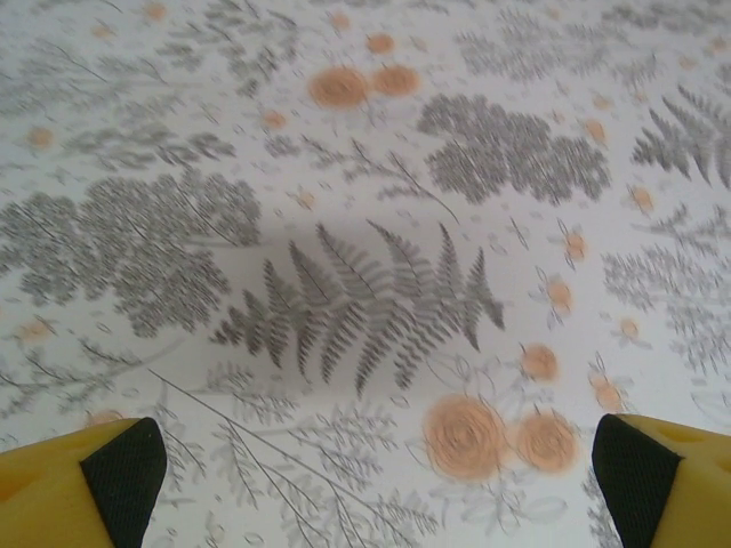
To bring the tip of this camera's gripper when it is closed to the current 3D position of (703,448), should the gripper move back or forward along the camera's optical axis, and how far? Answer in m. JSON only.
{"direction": "back", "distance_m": 0.021}

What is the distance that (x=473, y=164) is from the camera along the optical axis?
28.8 cm

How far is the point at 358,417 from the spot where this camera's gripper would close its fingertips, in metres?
0.132

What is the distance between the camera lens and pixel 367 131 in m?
0.295

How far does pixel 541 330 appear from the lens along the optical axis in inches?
9.59

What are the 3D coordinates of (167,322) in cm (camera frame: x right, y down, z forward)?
(-10.7, 2.5, 23.5)

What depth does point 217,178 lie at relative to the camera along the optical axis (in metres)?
0.274

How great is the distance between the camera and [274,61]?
317mm

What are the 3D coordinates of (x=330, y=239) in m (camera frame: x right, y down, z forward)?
(-0.023, -0.021, 0.260)

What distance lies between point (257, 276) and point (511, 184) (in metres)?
0.167

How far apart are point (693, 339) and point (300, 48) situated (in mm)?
317

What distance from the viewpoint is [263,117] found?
29.5cm

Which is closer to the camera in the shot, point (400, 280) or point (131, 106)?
point (400, 280)

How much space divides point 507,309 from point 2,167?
314 millimetres

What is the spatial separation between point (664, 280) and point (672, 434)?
0.718ft

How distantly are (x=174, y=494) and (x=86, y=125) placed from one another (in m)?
0.235

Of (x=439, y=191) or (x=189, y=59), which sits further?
(x=189, y=59)

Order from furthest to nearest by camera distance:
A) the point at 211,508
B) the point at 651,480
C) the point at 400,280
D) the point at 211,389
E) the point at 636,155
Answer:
1. the point at 636,155
2. the point at 400,280
3. the point at 211,389
4. the point at 211,508
5. the point at 651,480

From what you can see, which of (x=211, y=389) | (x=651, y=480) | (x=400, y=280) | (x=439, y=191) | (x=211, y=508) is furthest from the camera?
(x=439, y=191)

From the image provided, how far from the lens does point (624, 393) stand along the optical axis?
0.760 feet

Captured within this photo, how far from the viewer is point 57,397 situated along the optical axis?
0.711 ft

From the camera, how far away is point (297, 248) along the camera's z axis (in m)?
0.257

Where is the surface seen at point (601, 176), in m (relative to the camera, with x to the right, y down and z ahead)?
(0.152, -0.064, 0.290)

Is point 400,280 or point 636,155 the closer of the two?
point 400,280

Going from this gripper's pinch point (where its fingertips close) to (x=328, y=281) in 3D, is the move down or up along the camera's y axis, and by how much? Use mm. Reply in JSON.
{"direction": "up", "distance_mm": 31}

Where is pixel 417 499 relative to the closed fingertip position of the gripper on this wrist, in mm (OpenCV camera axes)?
(21, 71, 113)

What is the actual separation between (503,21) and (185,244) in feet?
0.966
